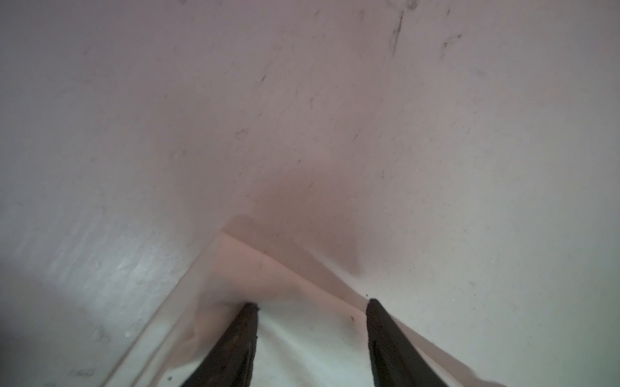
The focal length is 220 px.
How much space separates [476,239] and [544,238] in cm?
5.6

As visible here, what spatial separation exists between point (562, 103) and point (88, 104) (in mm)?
223

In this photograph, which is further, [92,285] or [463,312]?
[463,312]

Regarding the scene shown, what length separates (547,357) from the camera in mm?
161

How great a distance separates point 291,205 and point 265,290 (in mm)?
37

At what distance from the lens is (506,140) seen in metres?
0.117

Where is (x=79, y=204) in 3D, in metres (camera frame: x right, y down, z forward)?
(-0.081, 0.005, 0.075)

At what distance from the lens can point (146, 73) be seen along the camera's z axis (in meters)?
0.074

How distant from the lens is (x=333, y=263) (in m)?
0.105

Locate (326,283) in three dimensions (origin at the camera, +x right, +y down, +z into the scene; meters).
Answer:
(0.008, 0.043, 0.106)

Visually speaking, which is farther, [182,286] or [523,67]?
[523,67]

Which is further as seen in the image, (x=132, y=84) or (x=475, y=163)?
(x=475, y=163)

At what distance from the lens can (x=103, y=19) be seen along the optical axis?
6.9cm

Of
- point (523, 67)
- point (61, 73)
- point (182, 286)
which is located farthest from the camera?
point (523, 67)

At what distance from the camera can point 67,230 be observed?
7.6cm

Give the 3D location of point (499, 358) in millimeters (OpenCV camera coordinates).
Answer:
(127, 107, 147)

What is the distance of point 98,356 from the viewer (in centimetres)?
8.6

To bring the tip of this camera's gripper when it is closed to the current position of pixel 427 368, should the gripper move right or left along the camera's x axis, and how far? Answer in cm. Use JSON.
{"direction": "right", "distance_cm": 3.3}

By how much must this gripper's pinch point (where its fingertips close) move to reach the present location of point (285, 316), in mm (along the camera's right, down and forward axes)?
(-11, 4, 7)

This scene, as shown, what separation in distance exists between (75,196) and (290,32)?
0.309ft

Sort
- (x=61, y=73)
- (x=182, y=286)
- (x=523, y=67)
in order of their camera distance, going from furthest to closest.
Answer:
1. (x=523, y=67)
2. (x=182, y=286)
3. (x=61, y=73)

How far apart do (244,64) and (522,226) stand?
173mm

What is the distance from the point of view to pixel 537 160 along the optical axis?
0.410ft

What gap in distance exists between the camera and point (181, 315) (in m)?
0.091

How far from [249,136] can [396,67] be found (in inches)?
2.76

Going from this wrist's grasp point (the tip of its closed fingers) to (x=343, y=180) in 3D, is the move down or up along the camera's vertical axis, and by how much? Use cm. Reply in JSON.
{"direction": "up", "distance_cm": 5.5}

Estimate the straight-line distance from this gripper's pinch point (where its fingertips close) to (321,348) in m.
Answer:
0.029
